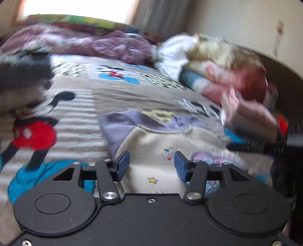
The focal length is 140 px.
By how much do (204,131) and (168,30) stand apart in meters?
1.759

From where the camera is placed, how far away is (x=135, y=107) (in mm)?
365

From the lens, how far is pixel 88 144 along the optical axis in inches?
7.56

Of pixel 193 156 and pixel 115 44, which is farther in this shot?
pixel 115 44

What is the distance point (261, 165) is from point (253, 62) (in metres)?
0.722

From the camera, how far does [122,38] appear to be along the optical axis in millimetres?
1251

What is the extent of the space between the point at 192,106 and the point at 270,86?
600mm

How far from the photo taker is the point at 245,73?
0.622 meters

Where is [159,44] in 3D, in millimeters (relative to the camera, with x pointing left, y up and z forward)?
(-79, 864, 1411)

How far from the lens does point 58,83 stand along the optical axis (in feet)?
1.166

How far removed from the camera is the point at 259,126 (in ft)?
1.319

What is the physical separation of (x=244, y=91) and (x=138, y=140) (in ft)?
2.262

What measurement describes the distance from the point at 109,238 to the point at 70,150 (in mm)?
164

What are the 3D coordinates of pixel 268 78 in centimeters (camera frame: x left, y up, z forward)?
(-96.0, 35.6, 83.5)

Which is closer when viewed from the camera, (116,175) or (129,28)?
(116,175)

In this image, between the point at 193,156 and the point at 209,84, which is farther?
the point at 209,84

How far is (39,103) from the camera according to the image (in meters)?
0.232

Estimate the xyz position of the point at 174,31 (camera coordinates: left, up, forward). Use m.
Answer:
(-0.296, 1.200, 1.597)

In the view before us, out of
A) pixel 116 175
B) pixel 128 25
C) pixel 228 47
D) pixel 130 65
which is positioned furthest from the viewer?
pixel 128 25

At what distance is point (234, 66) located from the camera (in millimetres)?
635

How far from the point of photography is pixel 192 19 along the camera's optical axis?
1540mm

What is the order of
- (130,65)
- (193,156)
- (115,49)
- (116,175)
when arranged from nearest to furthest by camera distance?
(116,175), (193,156), (130,65), (115,49)

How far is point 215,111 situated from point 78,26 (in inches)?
59.28
